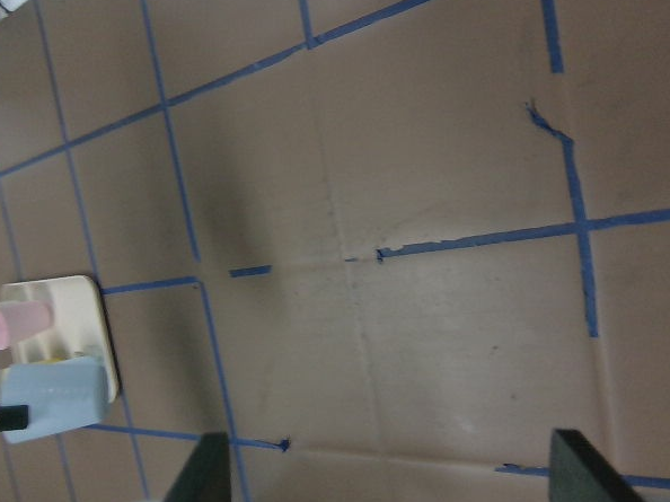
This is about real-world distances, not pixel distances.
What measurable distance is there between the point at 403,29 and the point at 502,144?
151 mm

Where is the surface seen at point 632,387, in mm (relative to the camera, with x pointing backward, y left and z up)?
(-453, -264, -121)

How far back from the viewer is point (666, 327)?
431 mm

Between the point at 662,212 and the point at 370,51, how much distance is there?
31.1 centimetres

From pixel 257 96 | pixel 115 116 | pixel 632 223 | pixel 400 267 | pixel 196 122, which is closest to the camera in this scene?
pixel 632 223

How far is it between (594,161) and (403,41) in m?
0.215

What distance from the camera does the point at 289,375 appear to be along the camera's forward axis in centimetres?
66.9

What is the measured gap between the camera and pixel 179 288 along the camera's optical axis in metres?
0.753

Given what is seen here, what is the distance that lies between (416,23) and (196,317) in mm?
483

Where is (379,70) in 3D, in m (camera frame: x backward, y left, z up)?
(-0.529, -0.045, 0.184)

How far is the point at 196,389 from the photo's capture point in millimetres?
771

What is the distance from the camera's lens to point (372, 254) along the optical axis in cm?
57.2

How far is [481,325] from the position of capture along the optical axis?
1.704ft

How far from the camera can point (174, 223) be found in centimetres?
73.5

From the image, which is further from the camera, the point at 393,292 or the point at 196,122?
the point at 196,122

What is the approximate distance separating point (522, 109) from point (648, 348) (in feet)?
0.770

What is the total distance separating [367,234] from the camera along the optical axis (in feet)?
1.874

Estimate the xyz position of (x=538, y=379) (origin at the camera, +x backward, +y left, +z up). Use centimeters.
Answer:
(-49.7, -19.7, -12.4)

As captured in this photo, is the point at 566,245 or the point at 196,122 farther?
the point at 196,122

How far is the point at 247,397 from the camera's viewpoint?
28.20 inches

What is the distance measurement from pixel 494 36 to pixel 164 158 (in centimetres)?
46.3

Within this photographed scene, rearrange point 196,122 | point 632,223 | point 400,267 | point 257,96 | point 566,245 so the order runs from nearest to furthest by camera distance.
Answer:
point 632,223 < point 566,245 < point 400,267 < point 257,96 < point 196,122
